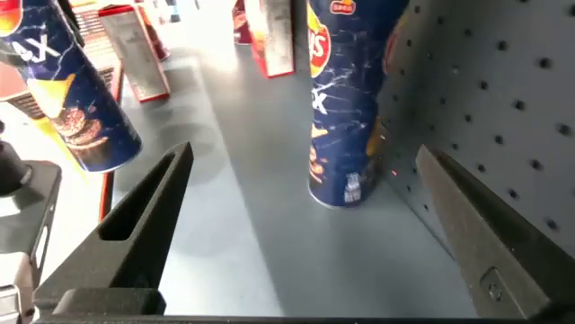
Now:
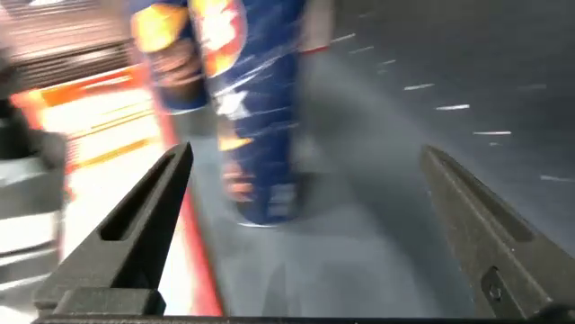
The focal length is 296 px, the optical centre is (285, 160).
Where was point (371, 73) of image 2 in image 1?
hidden
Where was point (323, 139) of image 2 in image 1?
[254, 189]
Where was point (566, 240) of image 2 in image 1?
out of view
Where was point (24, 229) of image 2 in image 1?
out of view
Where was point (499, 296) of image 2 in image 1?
on the gripper
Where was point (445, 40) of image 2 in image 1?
hidden
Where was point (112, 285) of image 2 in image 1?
on the gripper
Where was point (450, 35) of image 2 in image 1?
hidden
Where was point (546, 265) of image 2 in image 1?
on the gripper
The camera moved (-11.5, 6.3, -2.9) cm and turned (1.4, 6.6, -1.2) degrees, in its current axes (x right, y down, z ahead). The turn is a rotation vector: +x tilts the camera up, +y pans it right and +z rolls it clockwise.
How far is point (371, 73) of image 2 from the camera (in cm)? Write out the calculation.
In image 1: hidden, so can't triangulate
Estimated depth ~ 41.5 cm
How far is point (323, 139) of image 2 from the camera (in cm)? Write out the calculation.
In image 1: (254, 189)
Lens distortion: small
With the camera's turn undone = (254, 189) rotated by (-1.4, -6.6, 1.2) degrees = (218, 196)
Parallax in x = 218 - 323 = -105 px
Pixels from centre = 218 - 285 = -67 px
Depth = (focal length * move right - pixels from centre * move ahead) / parallax = (296 * (-11.5) - (-67) * (-2.9)) / (-105) = (-3404 - 194.3) / (-105) = -3598.3 / (-105) = 34.3 cm
